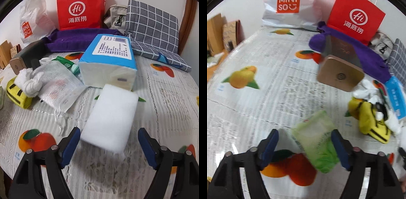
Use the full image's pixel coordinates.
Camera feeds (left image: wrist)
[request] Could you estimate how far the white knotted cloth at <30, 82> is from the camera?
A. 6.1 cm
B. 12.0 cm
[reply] B
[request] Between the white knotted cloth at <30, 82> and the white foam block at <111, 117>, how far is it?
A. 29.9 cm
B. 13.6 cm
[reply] B
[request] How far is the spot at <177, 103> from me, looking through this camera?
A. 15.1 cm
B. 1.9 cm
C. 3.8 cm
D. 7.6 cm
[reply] A
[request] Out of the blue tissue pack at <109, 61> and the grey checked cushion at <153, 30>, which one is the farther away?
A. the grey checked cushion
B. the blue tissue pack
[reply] A
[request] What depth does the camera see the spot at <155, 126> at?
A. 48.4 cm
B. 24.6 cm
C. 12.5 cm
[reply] C
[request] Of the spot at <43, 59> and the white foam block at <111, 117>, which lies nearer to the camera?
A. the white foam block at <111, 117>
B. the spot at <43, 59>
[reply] A
